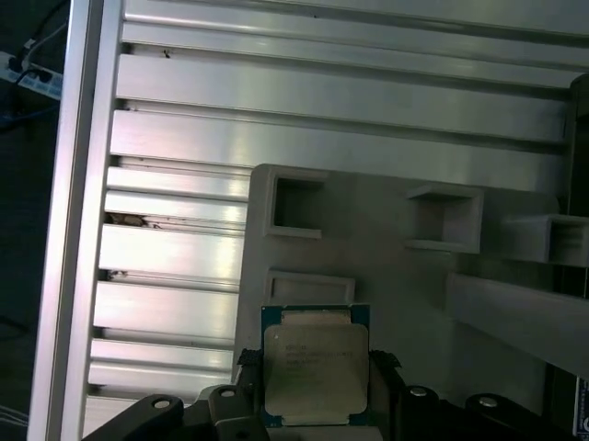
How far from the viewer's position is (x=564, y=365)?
142 mm

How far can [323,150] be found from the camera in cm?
25.1

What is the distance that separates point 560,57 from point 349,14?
0.507 feet

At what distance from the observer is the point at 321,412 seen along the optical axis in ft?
0.468

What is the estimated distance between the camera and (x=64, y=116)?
9.66 inches

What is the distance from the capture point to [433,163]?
253 millimetres

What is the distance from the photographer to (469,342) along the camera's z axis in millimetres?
248

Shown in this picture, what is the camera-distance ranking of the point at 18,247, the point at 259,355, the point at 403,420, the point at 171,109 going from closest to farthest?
the point at 403,420
the point at 259,355
the point at 171,109
the point at 18,247

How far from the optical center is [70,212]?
246mm

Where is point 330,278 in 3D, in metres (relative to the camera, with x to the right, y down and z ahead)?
(0.023, 0.034, 0.233)

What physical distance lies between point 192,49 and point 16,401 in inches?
48.96

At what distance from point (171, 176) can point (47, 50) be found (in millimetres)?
1085

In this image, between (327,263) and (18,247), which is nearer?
(327,263)

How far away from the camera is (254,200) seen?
244mm

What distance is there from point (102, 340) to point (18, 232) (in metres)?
1.002

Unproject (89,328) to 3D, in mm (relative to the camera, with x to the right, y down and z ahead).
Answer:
(-139, 70, 245)

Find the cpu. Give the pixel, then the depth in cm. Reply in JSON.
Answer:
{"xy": [317, 368], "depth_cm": 14.3}

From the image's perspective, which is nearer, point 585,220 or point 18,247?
point 585,220
